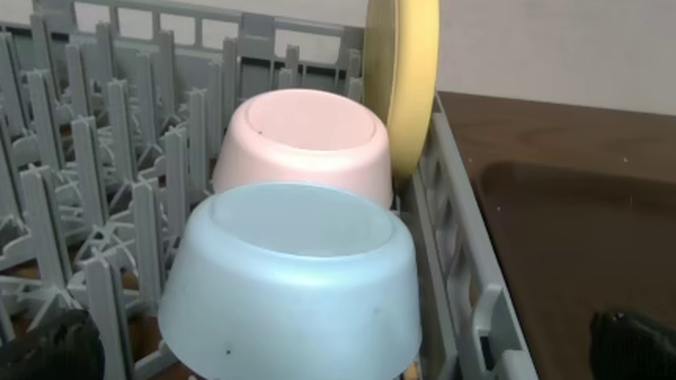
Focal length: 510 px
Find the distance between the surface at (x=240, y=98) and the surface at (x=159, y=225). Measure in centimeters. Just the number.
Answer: 26
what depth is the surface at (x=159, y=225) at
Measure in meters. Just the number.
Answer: 0.27
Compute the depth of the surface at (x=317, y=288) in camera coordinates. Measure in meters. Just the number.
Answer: 0.19
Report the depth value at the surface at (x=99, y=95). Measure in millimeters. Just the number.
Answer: 447
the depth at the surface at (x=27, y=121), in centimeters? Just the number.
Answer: 41
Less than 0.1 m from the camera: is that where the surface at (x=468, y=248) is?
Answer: No
